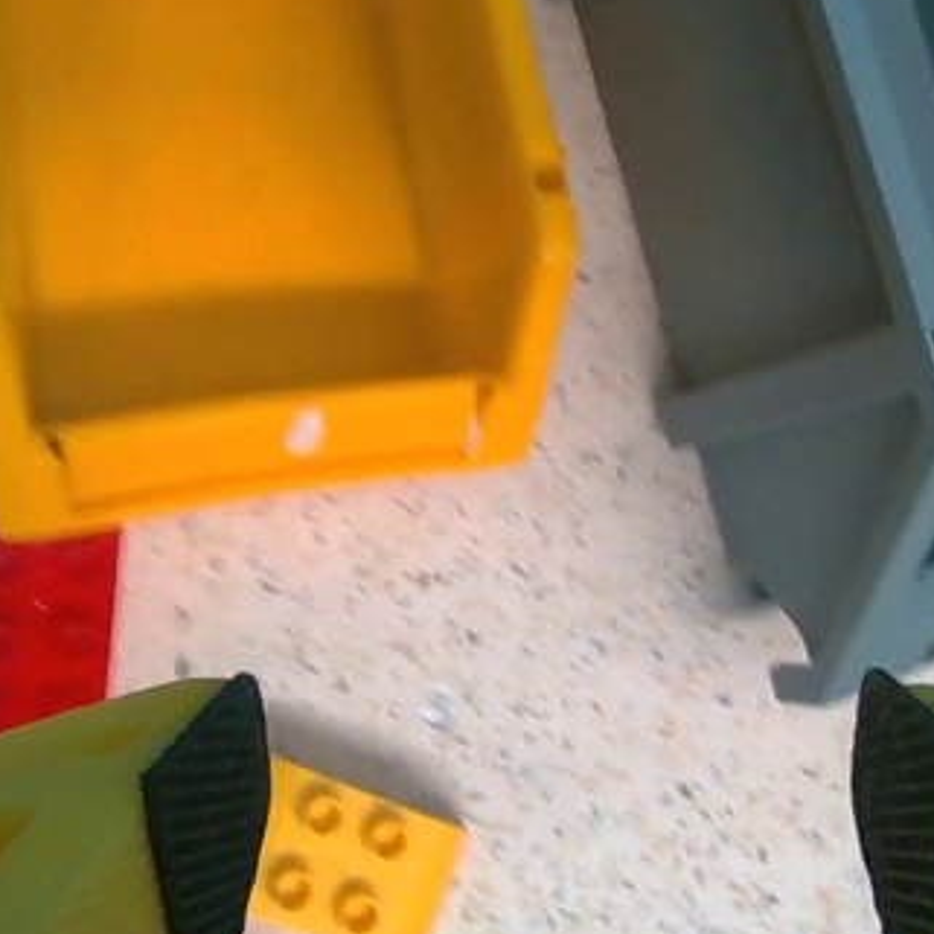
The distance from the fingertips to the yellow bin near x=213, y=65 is 245 millimeters.
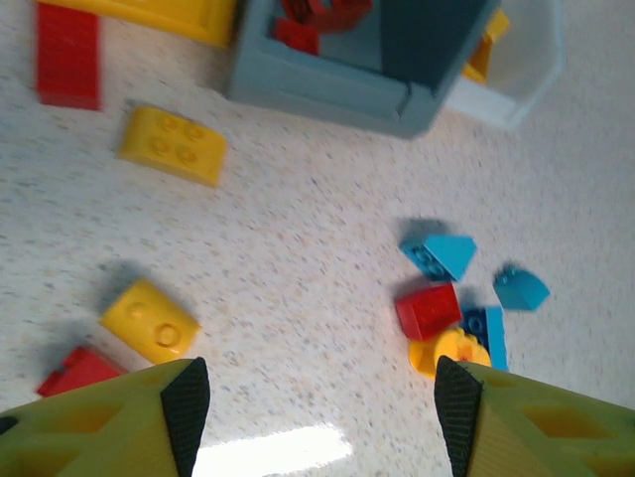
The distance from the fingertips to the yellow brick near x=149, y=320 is 148 millimeters.
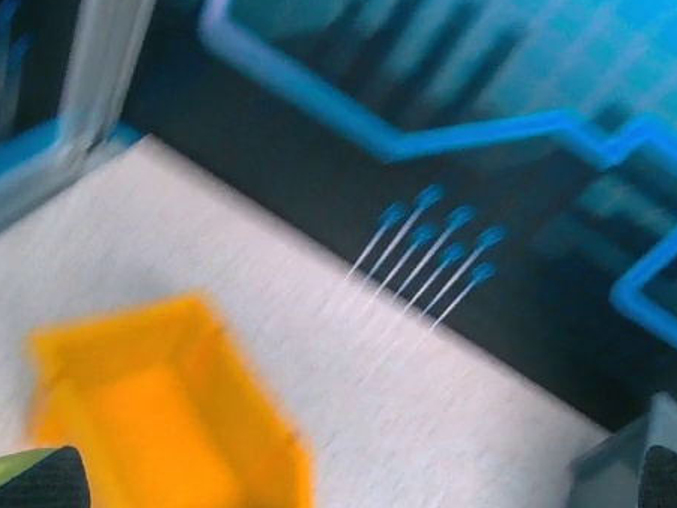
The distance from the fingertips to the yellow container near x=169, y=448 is 346 millimeters.
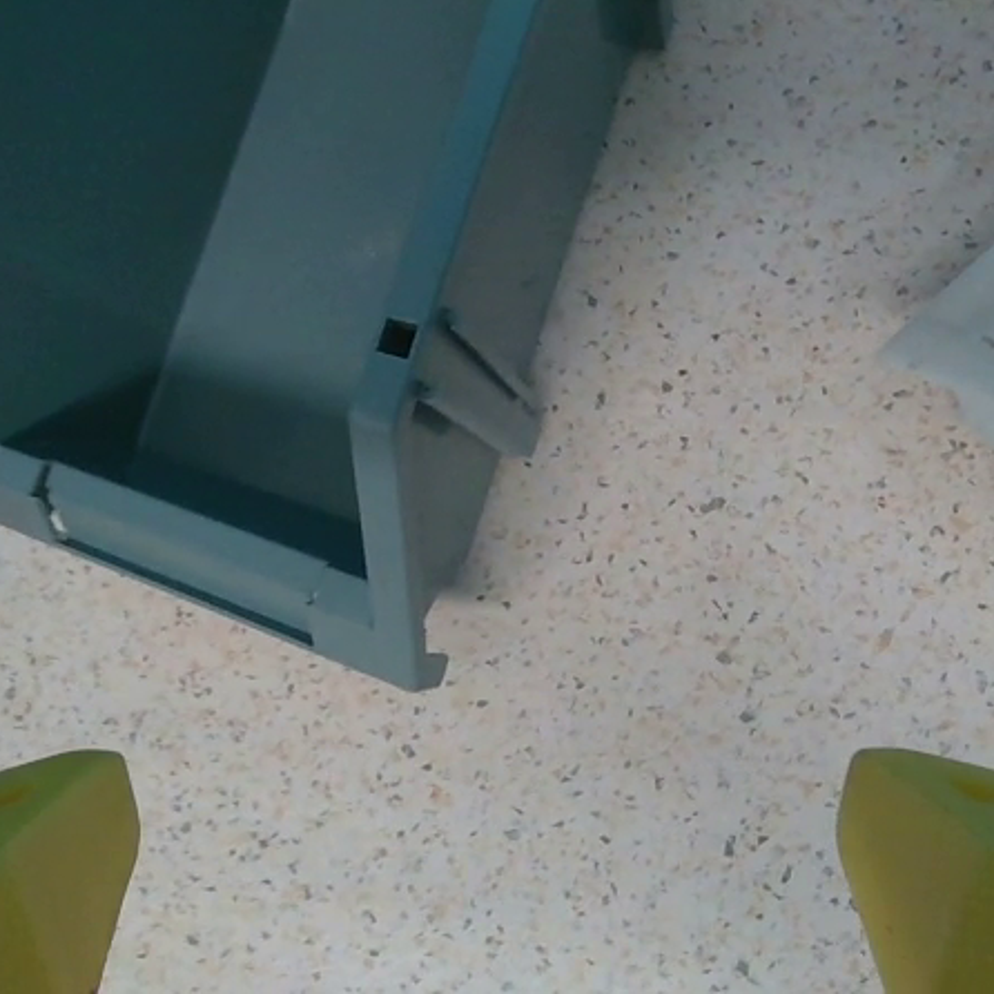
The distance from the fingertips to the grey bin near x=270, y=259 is 248 millimeters.
